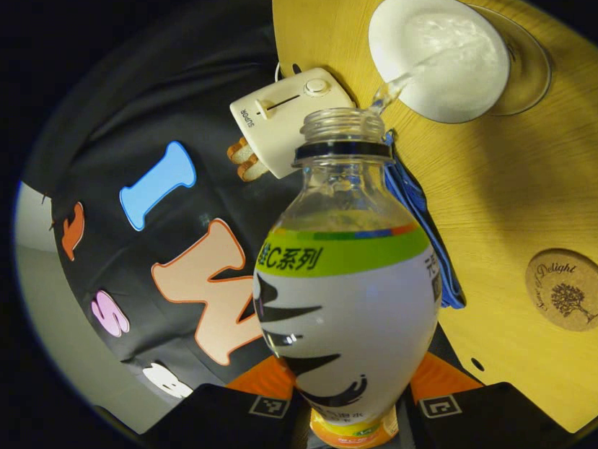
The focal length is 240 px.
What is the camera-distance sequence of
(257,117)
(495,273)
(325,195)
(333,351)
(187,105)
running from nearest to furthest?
(333,351) → (325,195) → (495,273) → (257,117) → (187,105)

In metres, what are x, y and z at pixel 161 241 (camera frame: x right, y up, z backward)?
(-0.455, -0.048, -0.654)

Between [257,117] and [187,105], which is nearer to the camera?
[257,117]

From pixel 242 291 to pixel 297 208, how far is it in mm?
620

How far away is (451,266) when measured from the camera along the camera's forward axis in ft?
0.98

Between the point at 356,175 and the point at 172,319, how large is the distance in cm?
82.9

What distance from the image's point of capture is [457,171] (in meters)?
0.18

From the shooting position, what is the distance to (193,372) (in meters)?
0.67

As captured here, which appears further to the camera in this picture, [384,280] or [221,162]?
[221,162]

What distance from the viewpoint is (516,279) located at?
0.15 m

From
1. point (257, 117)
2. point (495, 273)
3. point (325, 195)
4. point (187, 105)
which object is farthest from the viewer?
point (187, 105)

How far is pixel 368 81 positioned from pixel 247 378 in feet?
1.08

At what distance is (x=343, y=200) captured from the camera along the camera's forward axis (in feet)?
0.24

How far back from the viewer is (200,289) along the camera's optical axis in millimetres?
636

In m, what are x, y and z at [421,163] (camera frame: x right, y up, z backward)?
(0.139, 0.085, -0.235)

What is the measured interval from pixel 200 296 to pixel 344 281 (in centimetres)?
69.8

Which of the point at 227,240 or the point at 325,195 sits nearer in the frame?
the point at 325,195

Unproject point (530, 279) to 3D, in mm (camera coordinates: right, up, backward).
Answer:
(210, -55, -126)

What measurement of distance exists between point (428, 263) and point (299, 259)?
0.04 m

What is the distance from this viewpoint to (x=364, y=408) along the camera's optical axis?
0.199 feet

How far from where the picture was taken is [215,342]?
2.103 ft

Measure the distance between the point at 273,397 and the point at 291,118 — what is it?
1.255 feet

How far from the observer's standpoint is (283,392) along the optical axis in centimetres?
6.9
